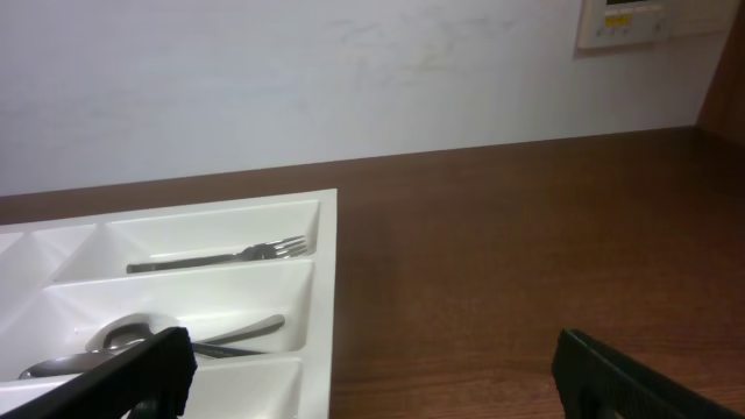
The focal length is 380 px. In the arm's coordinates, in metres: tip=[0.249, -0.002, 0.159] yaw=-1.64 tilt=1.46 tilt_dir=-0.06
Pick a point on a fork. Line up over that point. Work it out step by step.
Fork: pixel (288, 248)
Spot straight below the gripper: below the image
Gap right in the image: about -0.107 m
Gap up in the image: about 0.276 m
Image right, in the arm's axes = (cos(yaw), sin(yaw)) = (cos(-1.64), sin(-1.64)) = (-0.069, -0.998)
Image up, in the arm's axes = (-sin(yaw), cos(yaw)) = (0.998, -0.069)
Move = gap right * image right + gap up * image up = -0.107 * (-0.069, -0.998) + 0.276 * (0.998, -0.069) = (0.283, 0.088) m
New position = tip + move = (0.249, -0.002) + (0.283, 0.088) = (0.532, 0.086) m
Length of the move = sqrt(0.283^2 + 0.088^2) = 0.296 m
Lined up before the move (within 0.02 m)? 0.296 >= 0.02, so no
